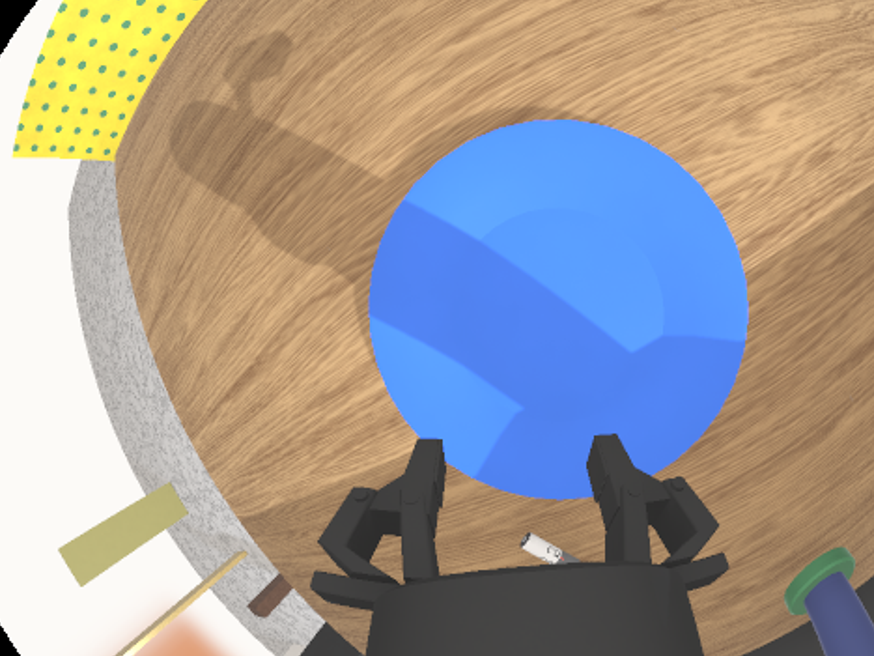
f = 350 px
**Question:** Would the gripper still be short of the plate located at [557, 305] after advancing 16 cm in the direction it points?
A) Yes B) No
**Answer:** B

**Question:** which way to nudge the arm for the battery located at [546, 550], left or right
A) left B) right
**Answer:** B

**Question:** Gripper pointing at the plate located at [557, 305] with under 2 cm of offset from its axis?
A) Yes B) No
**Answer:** B

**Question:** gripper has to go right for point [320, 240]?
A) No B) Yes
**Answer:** A

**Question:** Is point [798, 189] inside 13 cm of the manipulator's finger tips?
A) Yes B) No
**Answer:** B

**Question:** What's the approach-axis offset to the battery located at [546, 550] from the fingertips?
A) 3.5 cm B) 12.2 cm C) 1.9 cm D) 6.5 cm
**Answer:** A

